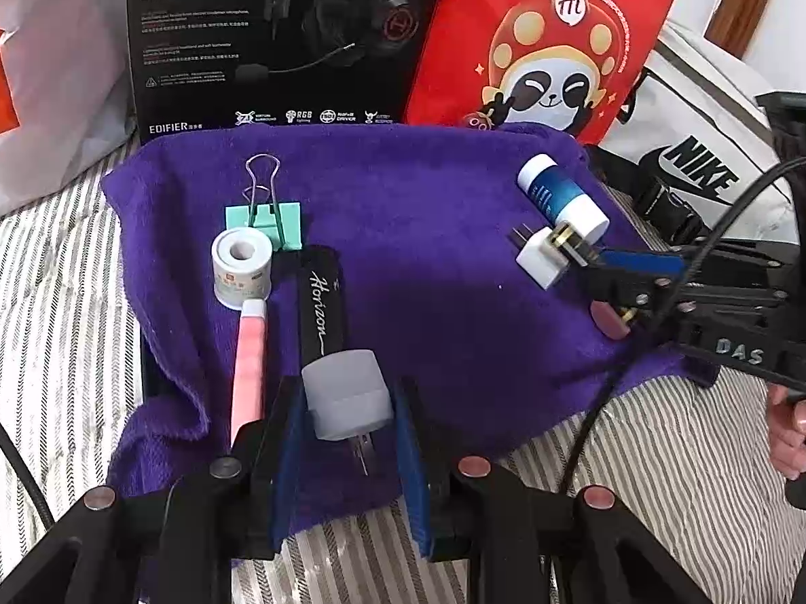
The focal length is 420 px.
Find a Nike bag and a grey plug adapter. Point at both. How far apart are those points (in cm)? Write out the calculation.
Nike bag: pixel (694, 151), depth ≈ 30.9 cm
Grey plug adapter: pixel (347, 395), depth ≈ 10.9 cm
Difference in the image plane ≈ 40.1 cm
Depth difference = 30.9 - 10.9 = 20.0 cm
Total distance = √(difference in the image plane² + depth difference²) = √(40.1² + 20.0²) = 44.8 cm
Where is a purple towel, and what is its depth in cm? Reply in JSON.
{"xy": [422, 218], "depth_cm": 26.9}
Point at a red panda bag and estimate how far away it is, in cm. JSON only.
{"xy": [551, 8], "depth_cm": 23.8}
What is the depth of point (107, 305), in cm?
19.8
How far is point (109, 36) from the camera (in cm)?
20.1
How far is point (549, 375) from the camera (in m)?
0.211
